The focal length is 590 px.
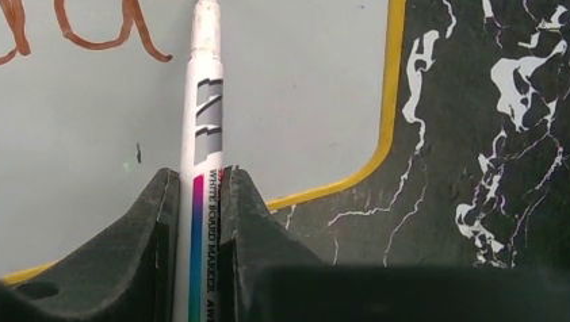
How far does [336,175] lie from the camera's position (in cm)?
24.7

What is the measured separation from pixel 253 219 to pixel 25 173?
0.124 meters

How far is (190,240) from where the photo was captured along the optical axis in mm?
126

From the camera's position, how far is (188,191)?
13.3 cm

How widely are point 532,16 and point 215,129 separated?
251mm

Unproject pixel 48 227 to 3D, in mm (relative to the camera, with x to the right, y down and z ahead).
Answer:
(-92, 26, 223)

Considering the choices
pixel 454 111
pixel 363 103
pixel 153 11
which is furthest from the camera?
pixel 454 111

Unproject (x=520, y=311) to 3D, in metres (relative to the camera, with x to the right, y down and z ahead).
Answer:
(0.013, 0.008, 0.034)

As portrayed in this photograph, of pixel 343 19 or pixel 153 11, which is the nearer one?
pixel 153 11

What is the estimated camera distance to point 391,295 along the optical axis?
0.034m

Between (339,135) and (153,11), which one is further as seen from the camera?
(339,135)

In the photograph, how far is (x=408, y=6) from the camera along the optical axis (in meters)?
0.316

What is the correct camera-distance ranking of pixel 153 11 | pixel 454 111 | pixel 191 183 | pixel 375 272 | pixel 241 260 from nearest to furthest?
1. pixel 375 272
2. pixel 241 260
3. pixel 191 183
4. pixel 153 11
5. pixel 454 111

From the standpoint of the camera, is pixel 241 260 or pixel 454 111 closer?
pixel 241 260

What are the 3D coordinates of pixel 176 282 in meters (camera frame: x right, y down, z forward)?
(-0.022, 0.024, 0.118)

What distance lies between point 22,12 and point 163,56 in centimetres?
4.3

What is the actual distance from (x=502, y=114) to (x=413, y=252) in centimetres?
8.8

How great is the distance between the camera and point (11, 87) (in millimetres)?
170

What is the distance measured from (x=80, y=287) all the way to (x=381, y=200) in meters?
0.241

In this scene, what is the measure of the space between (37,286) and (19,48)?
106mm

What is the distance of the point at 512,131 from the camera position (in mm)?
321

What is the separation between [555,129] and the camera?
1.067ft

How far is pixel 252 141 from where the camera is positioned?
216 mm
